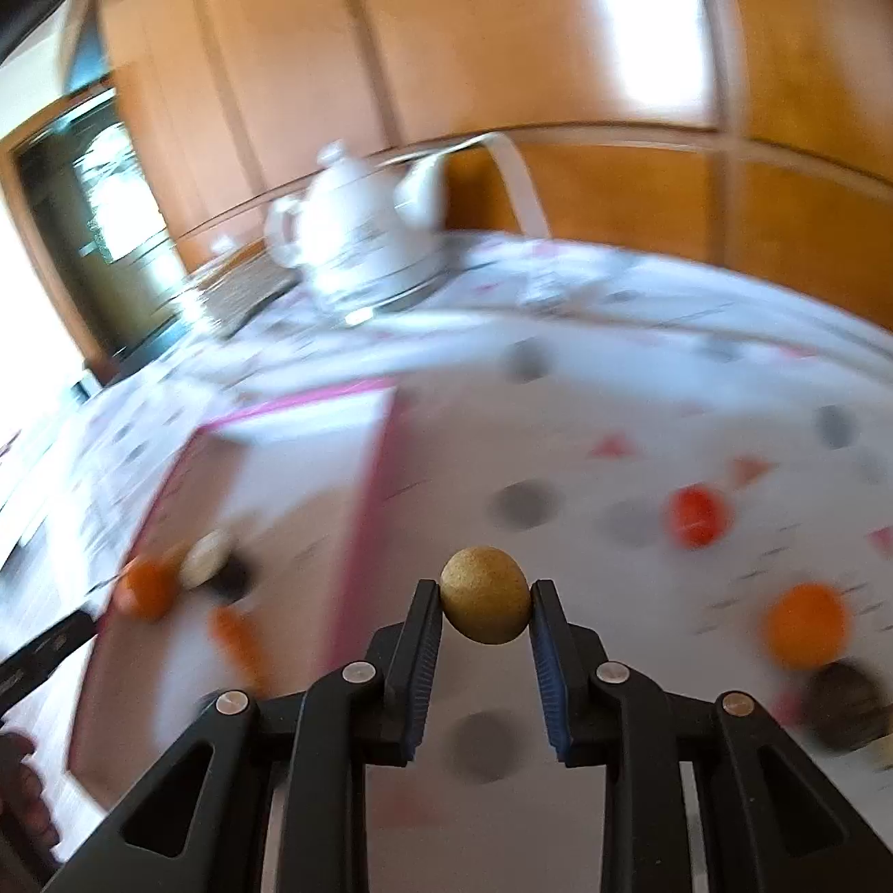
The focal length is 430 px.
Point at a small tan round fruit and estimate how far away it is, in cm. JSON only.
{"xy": [484, 595], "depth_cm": 10.0}
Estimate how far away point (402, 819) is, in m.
0.13
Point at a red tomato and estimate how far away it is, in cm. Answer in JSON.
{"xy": [697, 516], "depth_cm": 17.8}
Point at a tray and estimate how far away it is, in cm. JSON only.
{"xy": [287, 481], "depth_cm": 26.4}
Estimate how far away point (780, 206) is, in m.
0.24
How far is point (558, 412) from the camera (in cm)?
25.9
